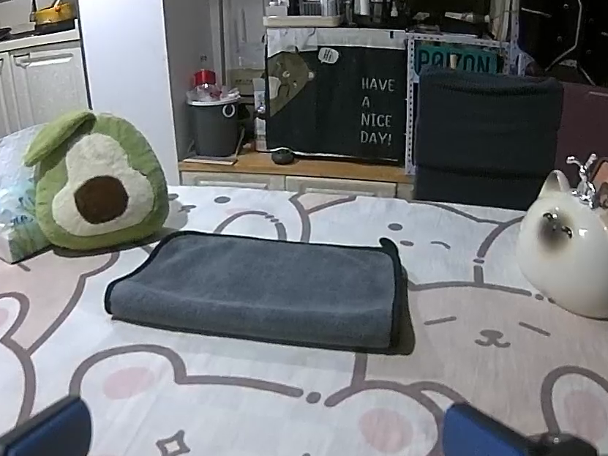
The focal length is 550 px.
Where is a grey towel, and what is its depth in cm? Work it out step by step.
Position in the image: (262, 289)
Edges: (110, 284), (404, 296)
Span in the image = sqrt((404 - 110)**2 + (296 - 284)**2) = 294 px
Physical span ~ 30.7 cm
Distance from the camera = focal length * physical span / span in the image = 550 * 30.7 / 294 = 57.4 cm
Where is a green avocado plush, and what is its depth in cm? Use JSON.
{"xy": [99, 173], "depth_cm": 67.1}
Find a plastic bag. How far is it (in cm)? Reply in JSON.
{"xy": [6, 217], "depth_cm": 66.4}
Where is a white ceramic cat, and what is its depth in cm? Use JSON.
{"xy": [583, 256], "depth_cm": 50.5}
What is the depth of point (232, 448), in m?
0.411
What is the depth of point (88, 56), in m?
2.305
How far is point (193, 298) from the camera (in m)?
0.546
